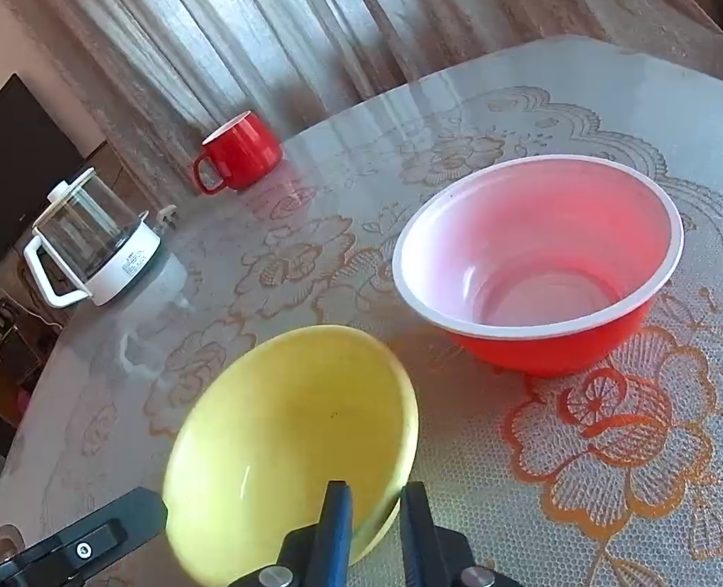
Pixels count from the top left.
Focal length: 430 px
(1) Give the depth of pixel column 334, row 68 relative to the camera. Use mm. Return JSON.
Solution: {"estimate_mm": 1502}
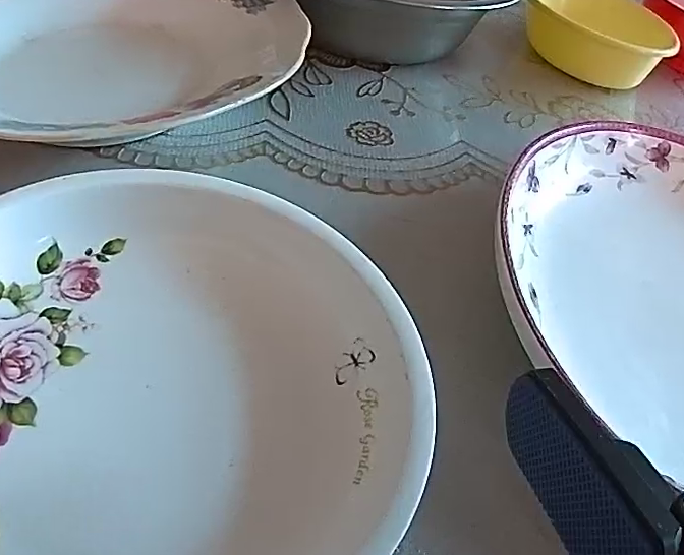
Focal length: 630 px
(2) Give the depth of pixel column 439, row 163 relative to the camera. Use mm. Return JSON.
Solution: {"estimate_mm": 275}
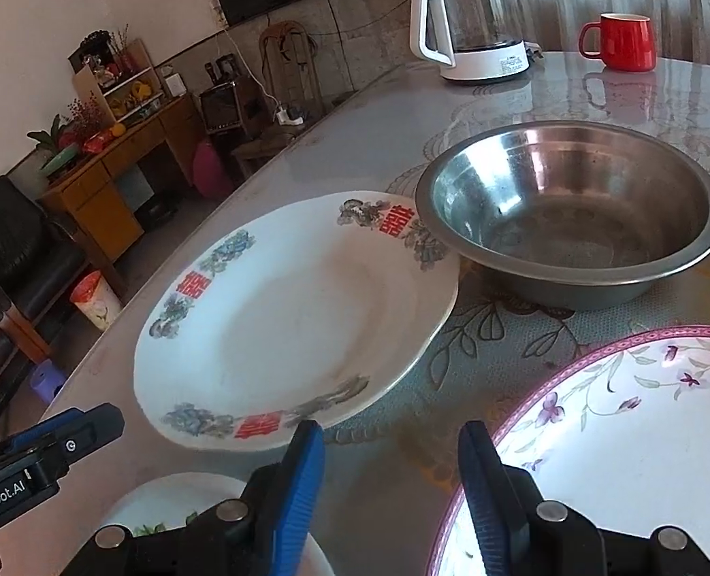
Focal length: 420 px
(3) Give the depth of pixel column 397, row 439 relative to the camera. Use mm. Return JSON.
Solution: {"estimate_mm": 180}
